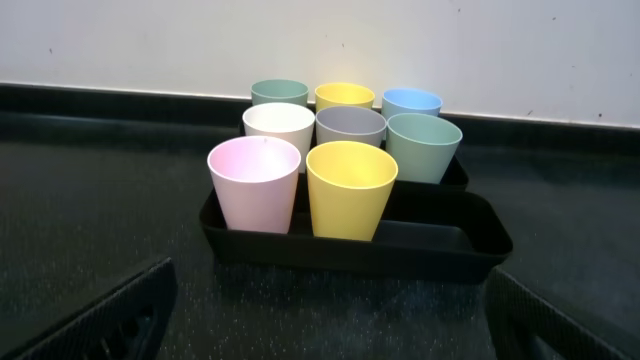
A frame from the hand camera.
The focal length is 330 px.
Query: The surface at 231,95 or the surface at 133,163, which one's closer?
Result: surface at 133,163
Query: The surface at 88,311 or the surface at 72,37, which one's closer?
Result: surface at 88,311
Query: The surface at 430,304 or the surface at 156,314, which one's closer?
Result: surface at 156,314
Query: Does the surface at 150,219 fall at a range of less than 10 cm from the camera?
Result: Nope.
Query: Distance of the surface at 150,219 relative to the surface at 156,314 (centimetres)?
Result: 27.9
Query: Determine the distance from the surface at 133,163 to the surface at 231,95. Measure in centimetres.
Result: 17.4
